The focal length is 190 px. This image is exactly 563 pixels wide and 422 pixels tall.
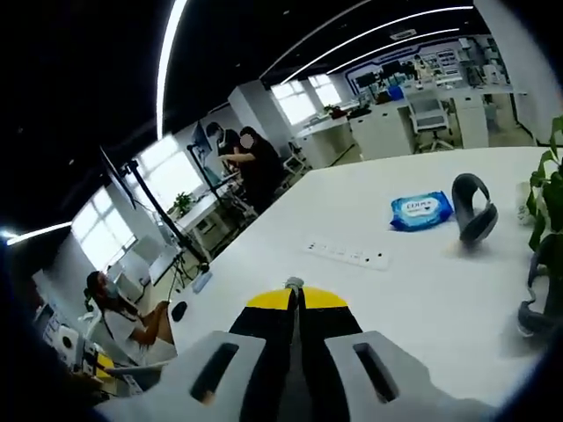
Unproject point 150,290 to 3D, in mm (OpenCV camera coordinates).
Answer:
(-3010, 1843, 2801)

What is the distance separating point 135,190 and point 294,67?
5445 millimetres

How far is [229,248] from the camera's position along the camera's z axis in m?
0.863

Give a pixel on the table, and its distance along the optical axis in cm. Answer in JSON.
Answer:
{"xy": [422, 290], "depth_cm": 26.6}

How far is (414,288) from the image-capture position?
28.1 centimetres

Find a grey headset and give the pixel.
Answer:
(473,206)

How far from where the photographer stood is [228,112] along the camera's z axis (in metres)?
4.608

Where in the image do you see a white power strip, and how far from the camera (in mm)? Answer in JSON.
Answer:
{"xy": [347, 255], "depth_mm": 465}

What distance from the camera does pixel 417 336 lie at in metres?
0.199

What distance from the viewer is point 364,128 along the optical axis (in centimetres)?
235.2

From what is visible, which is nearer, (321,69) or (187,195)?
(187,195)

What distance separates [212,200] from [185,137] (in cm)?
291.9

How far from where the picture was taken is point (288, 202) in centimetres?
97.5

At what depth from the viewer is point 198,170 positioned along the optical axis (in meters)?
4.235

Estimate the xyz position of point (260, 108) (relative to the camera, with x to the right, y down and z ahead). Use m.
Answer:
(-0.739, -2.319, 4.017)

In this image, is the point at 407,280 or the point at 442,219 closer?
the point at 407,280

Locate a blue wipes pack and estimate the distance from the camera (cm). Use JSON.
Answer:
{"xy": [420, 208], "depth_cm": 41.0}

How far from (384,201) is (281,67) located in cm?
523.9

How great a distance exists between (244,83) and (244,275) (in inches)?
181.18

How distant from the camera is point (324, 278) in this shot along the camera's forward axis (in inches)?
17.31

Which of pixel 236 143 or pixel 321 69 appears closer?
pixel 236 143
